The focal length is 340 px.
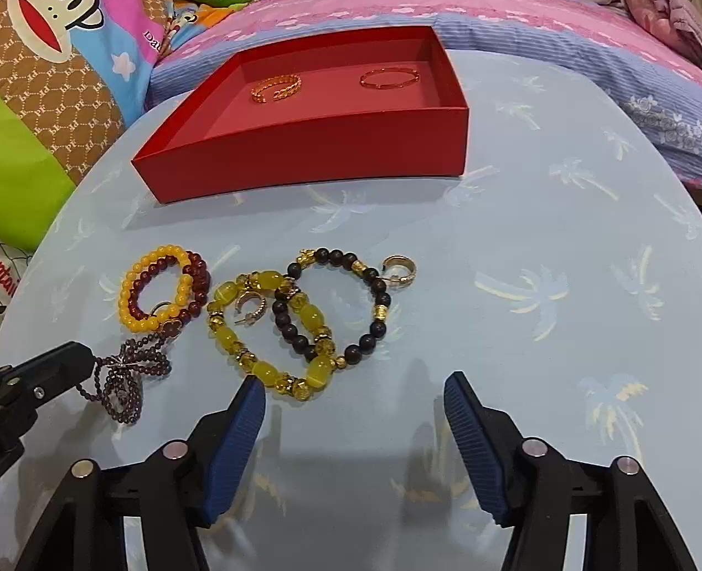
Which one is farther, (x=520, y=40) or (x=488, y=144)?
(x=520, y=40)

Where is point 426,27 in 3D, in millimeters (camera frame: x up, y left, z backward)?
(289, -82, -299)

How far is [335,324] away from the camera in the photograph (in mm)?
165

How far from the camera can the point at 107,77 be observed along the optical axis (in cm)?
35.0

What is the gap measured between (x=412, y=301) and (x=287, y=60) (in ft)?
1.159

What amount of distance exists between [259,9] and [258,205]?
0.752 m

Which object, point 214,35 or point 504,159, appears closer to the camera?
point 504,159

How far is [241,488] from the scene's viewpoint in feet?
0.412

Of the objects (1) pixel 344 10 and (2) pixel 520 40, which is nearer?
(2) pixel 520 40

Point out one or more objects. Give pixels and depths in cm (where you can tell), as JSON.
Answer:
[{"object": "yellow-green stone bracelet", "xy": [271, 334]}, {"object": "pale blue palm-print cloth", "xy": [548, 367], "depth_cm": 13.4}, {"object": "gold ring", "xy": [398, 271]}, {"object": "black bead bracelet", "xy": [337, 306]}, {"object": "cartoon monkey quilt", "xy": [21, 90]}]

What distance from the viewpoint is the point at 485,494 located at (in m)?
0.069

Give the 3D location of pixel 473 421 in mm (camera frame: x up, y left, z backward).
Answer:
(-37, -34, -86)

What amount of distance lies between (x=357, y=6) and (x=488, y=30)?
257mm

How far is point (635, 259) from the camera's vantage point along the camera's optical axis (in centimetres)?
15.4

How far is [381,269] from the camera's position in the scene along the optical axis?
0.586 ft

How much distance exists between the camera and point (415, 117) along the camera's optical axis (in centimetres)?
17.5

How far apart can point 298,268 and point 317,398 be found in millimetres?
71

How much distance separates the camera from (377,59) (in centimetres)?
34.0
